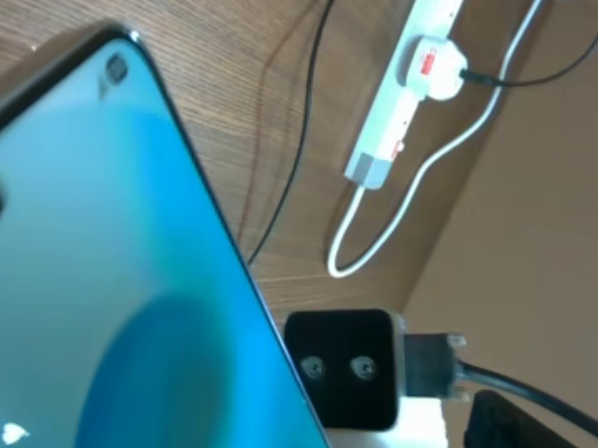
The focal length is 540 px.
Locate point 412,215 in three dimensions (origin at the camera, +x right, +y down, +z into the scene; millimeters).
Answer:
(154, -11, 737)

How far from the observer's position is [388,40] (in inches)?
18.89

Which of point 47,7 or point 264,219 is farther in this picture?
point 264,219

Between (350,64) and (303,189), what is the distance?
113 mm

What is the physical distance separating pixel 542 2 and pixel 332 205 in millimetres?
484

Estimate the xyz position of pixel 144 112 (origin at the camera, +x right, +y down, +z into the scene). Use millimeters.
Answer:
(-20, -14, 68)

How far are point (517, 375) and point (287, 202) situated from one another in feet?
1.830

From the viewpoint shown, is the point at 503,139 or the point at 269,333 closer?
the point at 269,333

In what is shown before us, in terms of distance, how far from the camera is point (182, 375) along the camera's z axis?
79 mm

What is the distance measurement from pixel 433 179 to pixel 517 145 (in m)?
0.181

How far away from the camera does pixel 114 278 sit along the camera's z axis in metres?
0.066

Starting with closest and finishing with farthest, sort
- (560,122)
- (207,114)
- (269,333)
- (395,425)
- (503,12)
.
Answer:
(269,333), (395,425), (207,114), (503,12), (560,122)

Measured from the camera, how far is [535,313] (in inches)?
32.01

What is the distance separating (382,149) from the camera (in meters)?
0.516

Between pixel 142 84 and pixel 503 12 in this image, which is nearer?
pixel 142 84

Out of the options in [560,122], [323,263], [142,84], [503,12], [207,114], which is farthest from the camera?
[560,122]

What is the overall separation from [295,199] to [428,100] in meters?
0.235

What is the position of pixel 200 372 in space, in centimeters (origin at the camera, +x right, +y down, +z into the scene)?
(-1.5, 2.3, 8.2)

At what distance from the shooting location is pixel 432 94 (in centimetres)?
48.2

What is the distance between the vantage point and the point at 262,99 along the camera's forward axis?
0.379m

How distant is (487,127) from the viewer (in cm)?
83.7

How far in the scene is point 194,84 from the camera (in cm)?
32.1

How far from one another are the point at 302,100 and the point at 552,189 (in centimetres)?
53.9
